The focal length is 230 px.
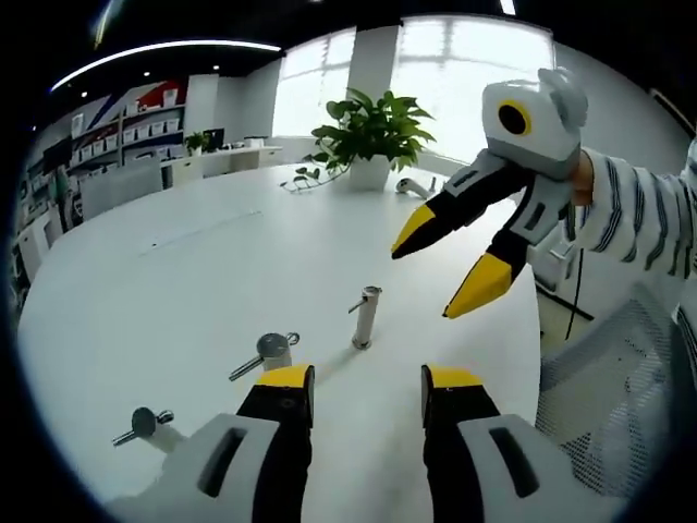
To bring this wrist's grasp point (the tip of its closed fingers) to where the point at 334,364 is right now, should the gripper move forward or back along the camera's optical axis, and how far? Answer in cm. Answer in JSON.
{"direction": "forward", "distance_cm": 7.0}

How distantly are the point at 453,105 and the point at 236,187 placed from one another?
2188mm

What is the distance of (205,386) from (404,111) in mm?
805

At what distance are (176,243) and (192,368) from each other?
279 mm

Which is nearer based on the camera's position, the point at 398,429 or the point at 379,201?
the point at 398,429

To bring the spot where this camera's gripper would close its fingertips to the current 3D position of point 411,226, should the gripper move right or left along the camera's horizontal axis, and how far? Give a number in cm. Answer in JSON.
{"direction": "right", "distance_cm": 3.3}

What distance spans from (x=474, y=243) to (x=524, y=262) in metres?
0.398

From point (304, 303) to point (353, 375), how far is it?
101 millimetres

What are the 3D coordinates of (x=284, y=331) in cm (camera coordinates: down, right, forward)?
(6.2, -7.6, 20.6)

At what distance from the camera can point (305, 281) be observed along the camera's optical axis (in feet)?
0.918

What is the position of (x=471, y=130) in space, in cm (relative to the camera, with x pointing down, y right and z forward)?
(-132.4, 103.9, 178.7)

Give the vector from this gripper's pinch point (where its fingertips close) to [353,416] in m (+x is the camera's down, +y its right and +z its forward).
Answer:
(0.053, -0.011, 0.030)

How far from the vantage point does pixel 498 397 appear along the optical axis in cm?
16.5

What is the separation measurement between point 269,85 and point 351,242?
4.421 metres

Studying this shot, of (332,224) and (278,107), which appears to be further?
(278,107)

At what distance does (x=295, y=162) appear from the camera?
123.39 inches

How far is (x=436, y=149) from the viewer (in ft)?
6.765

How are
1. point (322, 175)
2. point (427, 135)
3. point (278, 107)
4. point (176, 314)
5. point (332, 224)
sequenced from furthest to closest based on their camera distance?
point (278, 107) → point (322, 175) → point (427, 135) → point (332, 224) → point (176, 314)

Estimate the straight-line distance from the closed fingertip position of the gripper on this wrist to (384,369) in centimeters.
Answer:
8.0

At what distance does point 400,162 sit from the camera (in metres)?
0.796

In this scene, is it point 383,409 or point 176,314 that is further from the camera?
point 176,314

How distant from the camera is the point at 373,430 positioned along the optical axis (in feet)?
0.450

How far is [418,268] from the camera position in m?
0.345

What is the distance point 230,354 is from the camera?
0.170 m

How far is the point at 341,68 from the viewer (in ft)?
7.318

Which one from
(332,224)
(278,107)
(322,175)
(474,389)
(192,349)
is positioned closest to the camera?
(474,389)

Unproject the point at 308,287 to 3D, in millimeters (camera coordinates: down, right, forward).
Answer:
(25, -66, 271)
